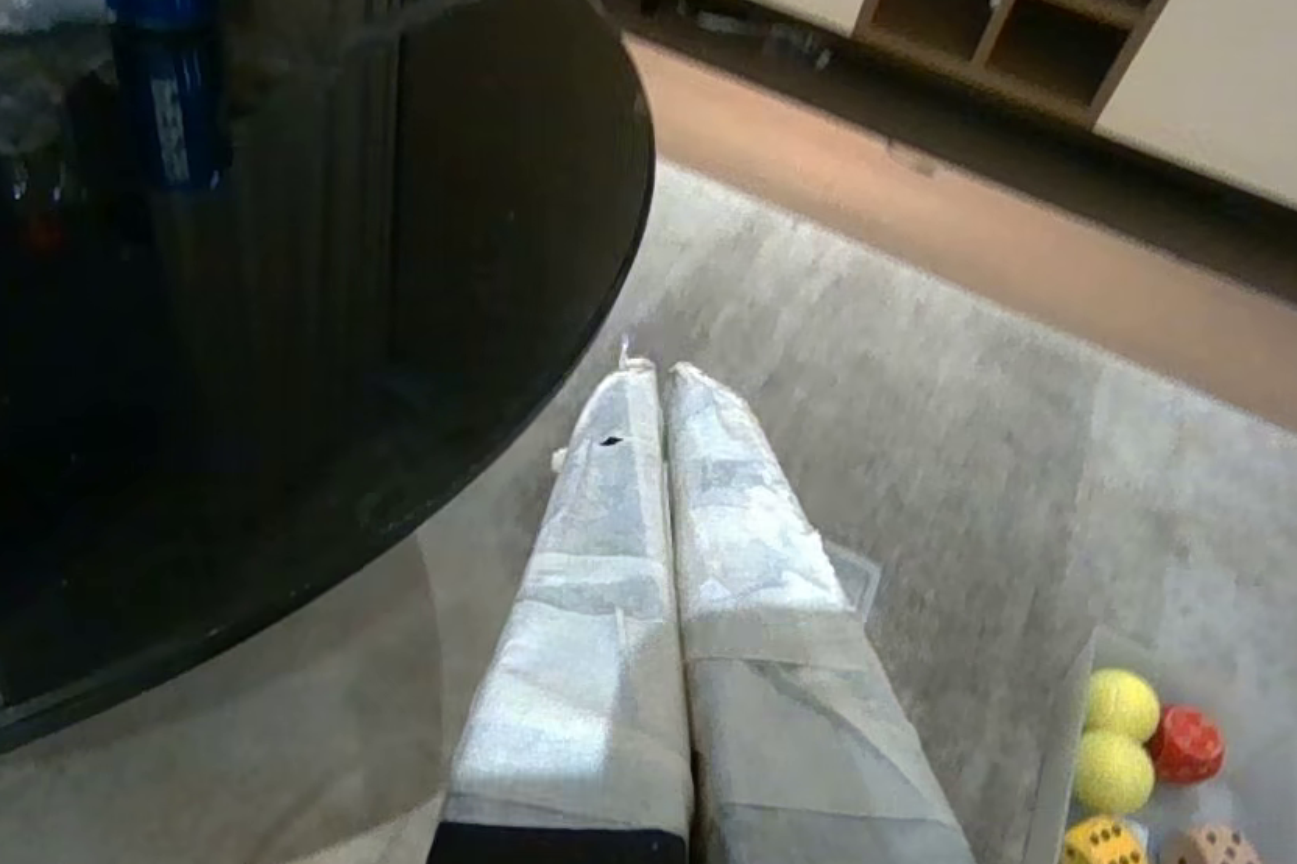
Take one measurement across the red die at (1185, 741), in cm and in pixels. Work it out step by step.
Physical size: about 6.4 cm
Opposite edges: (1185, 705), (1185, 783)
Size in the image = 783 - 705 = 78 px
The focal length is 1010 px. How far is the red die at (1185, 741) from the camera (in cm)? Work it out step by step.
Distance from the camera = focal length * physical size / size in the image = 1010 * 6.4 / 78 = 82.9 cm
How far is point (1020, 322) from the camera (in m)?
1.295
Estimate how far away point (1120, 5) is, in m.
1.352
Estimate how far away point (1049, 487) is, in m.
1.097
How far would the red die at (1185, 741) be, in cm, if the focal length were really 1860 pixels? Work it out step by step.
Distance from the camera = focal length * physical size / size in the image = 1860 * 6.4 / 78 = 152.6 cm
